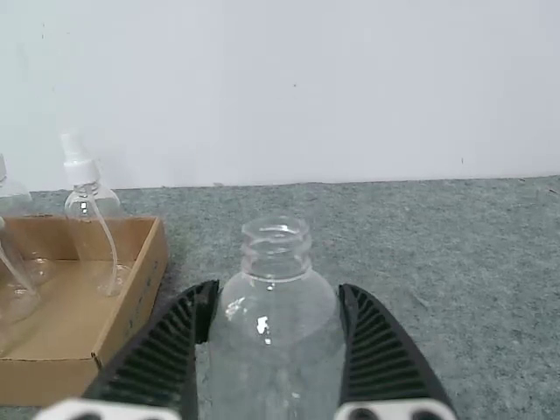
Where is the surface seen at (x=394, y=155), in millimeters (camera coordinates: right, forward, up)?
(136, 505, 71)

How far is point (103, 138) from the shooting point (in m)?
0.463

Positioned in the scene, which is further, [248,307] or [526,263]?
[526,263]

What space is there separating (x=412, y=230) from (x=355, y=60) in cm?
19.8

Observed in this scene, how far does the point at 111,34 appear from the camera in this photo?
40.6cm

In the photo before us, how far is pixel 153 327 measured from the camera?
3.96 inches

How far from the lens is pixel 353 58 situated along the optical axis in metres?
0.438

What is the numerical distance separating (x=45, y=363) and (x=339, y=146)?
0.374 meters

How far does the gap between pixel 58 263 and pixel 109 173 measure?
142mm

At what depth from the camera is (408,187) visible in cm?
50.6

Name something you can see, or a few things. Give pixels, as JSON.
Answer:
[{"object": "upright uncapped bottle", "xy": [276, 262]}]

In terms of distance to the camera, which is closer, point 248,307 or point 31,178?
point 248,307

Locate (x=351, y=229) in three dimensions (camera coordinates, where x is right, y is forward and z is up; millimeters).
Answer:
(69, 429, -21)

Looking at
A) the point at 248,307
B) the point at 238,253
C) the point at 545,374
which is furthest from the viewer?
the point at 238,253

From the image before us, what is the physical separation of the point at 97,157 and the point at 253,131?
189 mm

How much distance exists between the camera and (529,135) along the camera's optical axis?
0.504 metres

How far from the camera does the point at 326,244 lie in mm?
409

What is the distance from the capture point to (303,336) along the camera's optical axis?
11.0 cm
